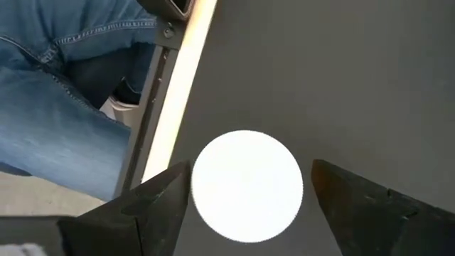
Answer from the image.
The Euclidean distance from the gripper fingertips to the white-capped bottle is 1.6 cm.
